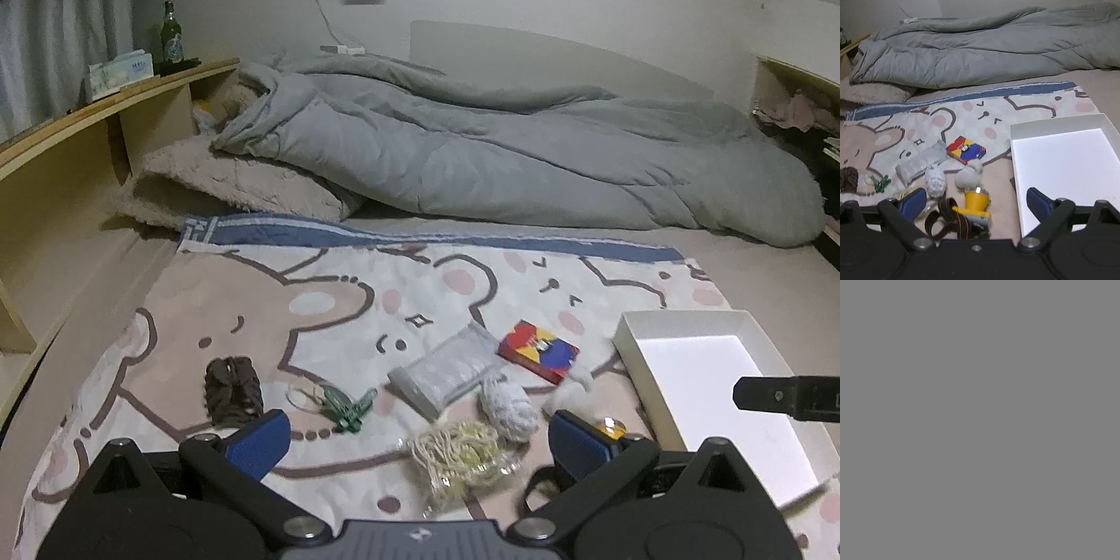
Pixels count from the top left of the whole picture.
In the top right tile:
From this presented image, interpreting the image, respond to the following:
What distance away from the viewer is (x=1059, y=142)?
43.7cm

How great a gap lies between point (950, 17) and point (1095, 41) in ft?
2.843

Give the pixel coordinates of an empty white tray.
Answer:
[1070, 166]

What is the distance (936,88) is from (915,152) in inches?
14.68

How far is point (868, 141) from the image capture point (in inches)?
22.49

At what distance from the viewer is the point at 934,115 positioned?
0.588 meters

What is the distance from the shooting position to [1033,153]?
1.407 ft

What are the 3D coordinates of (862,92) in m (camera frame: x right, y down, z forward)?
(-0.512, -0.211, 0.658)

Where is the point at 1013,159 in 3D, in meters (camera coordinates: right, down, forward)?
(0.071, 0.040, 0.379)

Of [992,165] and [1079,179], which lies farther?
[992,165]

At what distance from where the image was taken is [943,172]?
404mm

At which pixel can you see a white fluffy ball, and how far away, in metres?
(969, 178), 0.375 metres

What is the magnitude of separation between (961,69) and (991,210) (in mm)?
585

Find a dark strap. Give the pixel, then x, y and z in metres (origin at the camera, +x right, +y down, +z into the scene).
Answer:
(953, 218), at (-0.046, 0.137, 0.298)

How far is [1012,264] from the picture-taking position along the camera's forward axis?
4.5 centimetres

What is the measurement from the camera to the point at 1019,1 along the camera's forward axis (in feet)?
2.996

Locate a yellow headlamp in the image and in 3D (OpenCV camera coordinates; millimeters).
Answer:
(976, 202), at (-5, 115, 326)

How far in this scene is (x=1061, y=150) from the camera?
419 mm

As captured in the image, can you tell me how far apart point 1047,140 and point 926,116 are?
1.294 feet

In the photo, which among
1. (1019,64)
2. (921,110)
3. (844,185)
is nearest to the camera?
(844,185)

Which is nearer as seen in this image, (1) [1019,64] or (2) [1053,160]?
(2) [1053,160]
